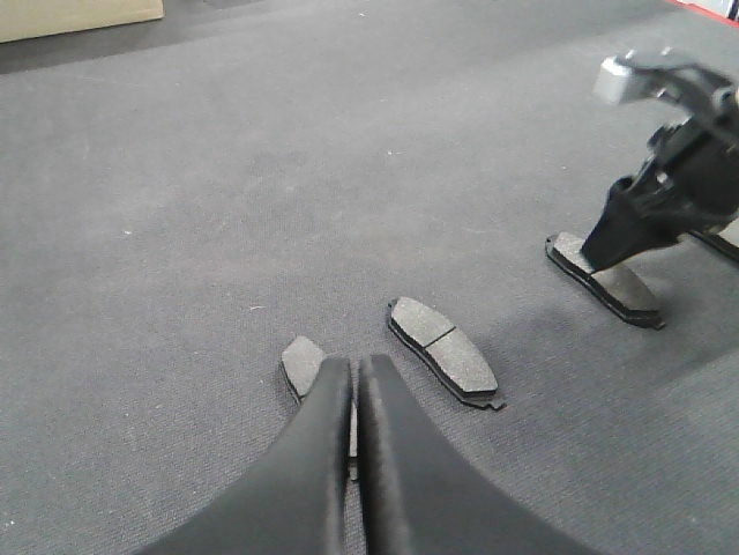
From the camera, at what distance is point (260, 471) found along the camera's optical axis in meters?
0.081

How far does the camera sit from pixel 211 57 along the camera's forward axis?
0.834 m

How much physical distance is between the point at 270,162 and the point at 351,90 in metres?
0.185

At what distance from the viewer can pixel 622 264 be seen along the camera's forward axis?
0.466 meters

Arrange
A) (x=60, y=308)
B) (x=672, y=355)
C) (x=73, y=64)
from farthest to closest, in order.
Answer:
(x=73, y=64) > (x=60, y=308) > (x=672, y=355)

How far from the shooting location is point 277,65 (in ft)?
2.644

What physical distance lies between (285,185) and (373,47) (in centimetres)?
35.9

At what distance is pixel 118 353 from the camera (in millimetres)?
431

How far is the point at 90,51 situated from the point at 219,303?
603 mm

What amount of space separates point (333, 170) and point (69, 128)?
13.28 inches

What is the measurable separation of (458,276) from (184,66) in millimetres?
550

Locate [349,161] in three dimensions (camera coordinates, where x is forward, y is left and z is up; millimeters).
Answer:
(615, 11, 99)

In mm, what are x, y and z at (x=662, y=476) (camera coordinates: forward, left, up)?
(351, -184, -136)

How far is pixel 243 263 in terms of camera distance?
50.0 cm

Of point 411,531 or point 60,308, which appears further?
point 60,308

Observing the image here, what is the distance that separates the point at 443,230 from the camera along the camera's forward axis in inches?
20.69

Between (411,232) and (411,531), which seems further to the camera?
(411,232)

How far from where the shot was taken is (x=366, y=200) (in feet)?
1.845

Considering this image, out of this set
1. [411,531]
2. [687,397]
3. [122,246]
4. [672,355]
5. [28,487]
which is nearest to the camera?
[411,531]

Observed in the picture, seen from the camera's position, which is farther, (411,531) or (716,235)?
(716,235)

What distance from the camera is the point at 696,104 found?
348 mm

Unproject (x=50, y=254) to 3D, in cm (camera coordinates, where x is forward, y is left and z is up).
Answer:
(51.6, 27.9, -0.2)
